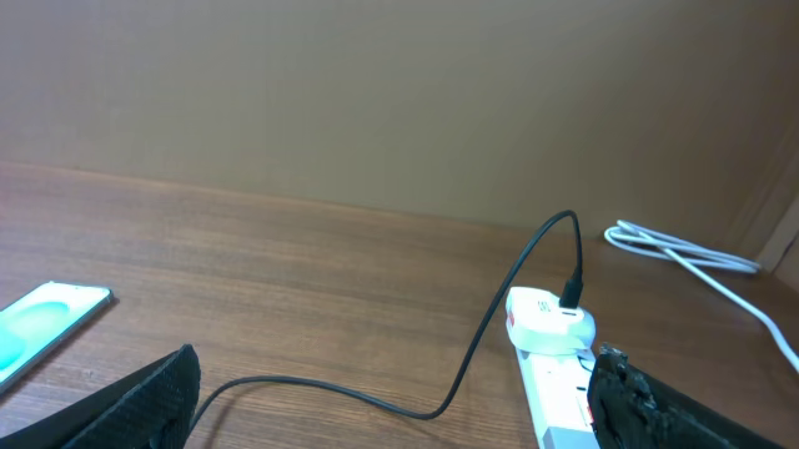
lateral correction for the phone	Left 0.298m
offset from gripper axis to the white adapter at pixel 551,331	Right 0.127m / down 0.147m
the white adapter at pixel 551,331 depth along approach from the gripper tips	0.194m
